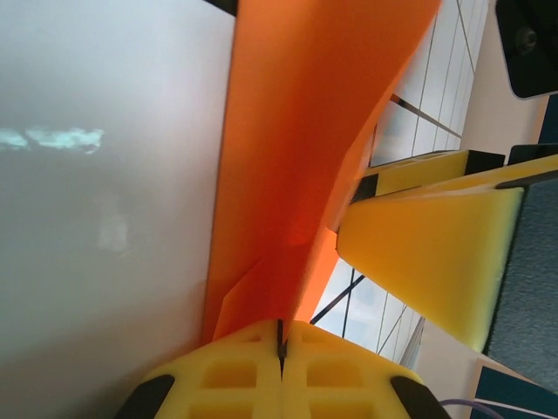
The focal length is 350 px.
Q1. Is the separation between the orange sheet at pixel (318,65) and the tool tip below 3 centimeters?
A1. No

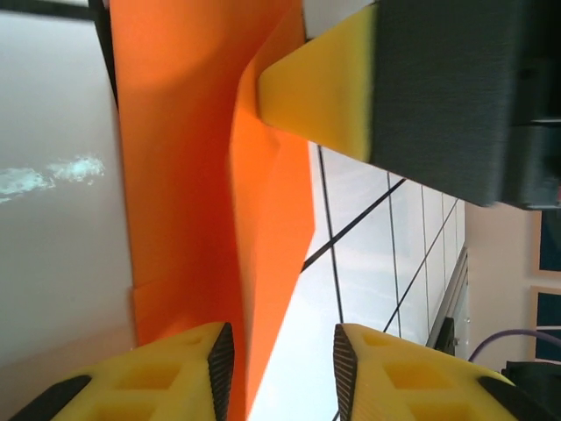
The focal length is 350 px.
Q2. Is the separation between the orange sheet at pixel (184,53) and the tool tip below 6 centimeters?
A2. No

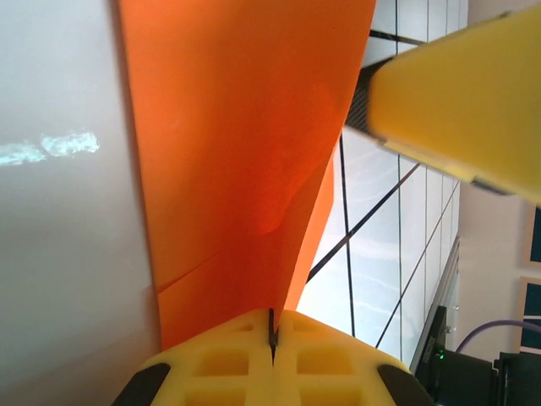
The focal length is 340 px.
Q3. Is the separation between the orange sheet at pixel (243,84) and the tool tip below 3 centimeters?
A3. No

